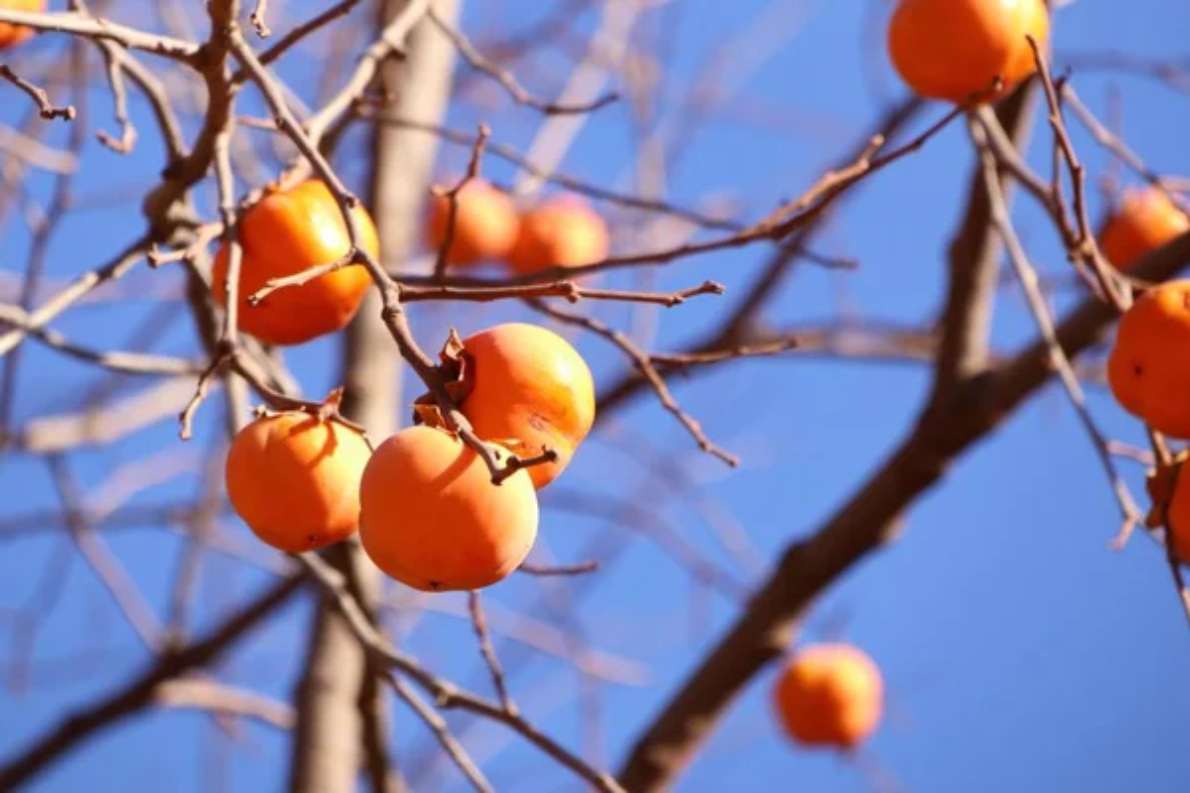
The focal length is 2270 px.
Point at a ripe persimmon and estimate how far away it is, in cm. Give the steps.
Location: (443, 512)
Opposite edges: (363, 476), (528, 552)
Apparent size = sqrt((528 - 363)^2 + (552 - 476)^2) = 182 px
Actual size: about 6.9 cm
Distance = focal length * actual size / apparent size = 2270 * 6.9 / 182 = 86.1 cm
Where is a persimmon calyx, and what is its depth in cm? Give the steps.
Location: (451, 383)
Opposite edges: (429, 423), (461, 339)
Apparent size = sqrt((461 - 429)^2 + (423 - 339)^2) = 90 px
Actual size: about 3.6 cm
Distance = focal length * actual size / apparent size = 2270 * 3.6 / 90 = 90.8 cm
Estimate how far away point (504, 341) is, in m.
0.912
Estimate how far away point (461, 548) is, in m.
0.869
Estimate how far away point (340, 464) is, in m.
0.940
